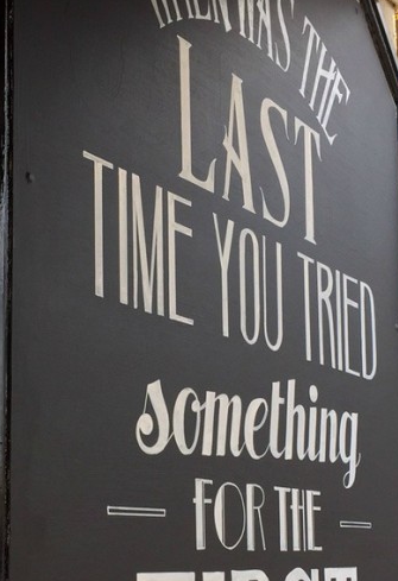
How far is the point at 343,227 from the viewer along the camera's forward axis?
2039mm

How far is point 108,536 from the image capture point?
4.16 ft

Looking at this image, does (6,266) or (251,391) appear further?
(251,391)

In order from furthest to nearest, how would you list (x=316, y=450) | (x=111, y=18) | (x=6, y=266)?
1. (x=316, y=450)
2. (x=111, y=18)
3. (x=6, y=266)

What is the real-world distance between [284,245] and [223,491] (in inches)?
18.5

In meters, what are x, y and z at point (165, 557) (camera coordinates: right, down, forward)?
(-0.04, 0.34, 1.37)

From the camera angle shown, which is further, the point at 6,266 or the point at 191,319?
the point at 191,319

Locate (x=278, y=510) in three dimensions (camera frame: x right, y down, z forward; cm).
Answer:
(13, 35, 167)

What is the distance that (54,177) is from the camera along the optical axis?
1268 millimetres

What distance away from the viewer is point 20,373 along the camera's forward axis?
1178 millimetres

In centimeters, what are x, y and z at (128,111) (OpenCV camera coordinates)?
(-9, -24, 143)

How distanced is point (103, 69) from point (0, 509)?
58 cm

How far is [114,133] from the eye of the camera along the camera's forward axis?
54.7 inches

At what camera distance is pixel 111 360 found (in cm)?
132

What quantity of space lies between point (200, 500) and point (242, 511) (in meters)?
0.12

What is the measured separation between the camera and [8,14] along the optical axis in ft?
4.08

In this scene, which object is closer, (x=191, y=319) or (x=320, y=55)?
(x=191, y=319)

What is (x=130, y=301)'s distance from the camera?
1.37 metres

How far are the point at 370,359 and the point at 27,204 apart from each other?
1.04 m

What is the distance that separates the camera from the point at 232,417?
1576 mm

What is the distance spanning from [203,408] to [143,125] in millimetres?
396

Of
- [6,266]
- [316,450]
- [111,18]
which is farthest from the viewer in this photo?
[316,450]

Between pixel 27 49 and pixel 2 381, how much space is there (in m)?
0.39
